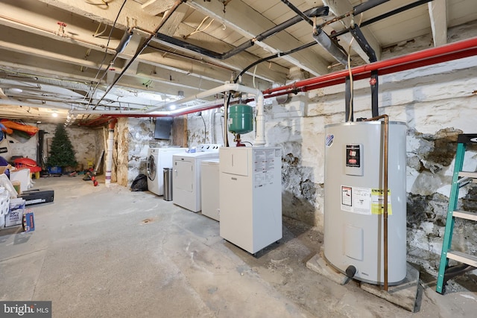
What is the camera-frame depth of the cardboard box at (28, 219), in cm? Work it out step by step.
Opposite edges: (27, 209), (28, 232)
True size across the view ≈ 28.6 cm
Apparent size = √((28 - 27)² + (232 - 209)²) = 23 px
Focal length ≈ 190 px
Distance = focal length · true size / apparent size = 190 · 28.6 / 23 = 236.3 cm
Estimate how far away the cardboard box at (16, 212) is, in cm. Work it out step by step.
Opposite edges: (17, 198), (12, 226)
True size across the view ≈ 39.1 cm
Apparent size = √((17 - 12)² + (226 - 198)²) = 28 px
Distance = focal length · true size / apparent size = 190 · 39.1 / 28 = 265.3 cm
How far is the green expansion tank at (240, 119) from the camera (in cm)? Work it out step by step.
Opposite edges: (240, 103), (240, 134)
True size across the view ≈ 33.5 cm
Apparent size = 134 - 103 = 31 px
Distance = focal length · true size / apparent size = 190 · 33.5 / 31 = 205.3 cm
